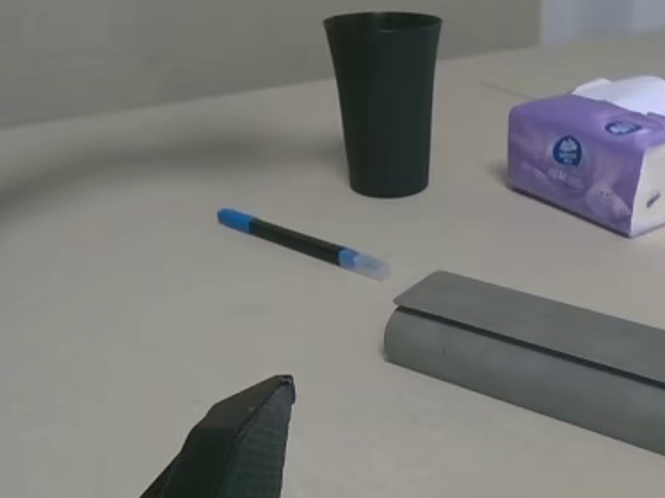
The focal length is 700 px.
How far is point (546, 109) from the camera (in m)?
0.500
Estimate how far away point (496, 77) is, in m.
0.859
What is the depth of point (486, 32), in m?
1.281
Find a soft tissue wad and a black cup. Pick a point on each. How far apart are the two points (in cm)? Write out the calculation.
Soft tissue wad: pixel (619, 153), depth ~ 45.2 cm
Black cup: pixel (383, 54), depth ~ 46.1 cm
Offset in the image plane ~ 16.8 cm
Depth offset = 46.1 - 45.2 = 0.9 cm
Straight-line distance = sqrt(offset in the image plane**2 + depth offset**2) = sqrt(16.8**2 + 0.9**2) = 16.8 cm
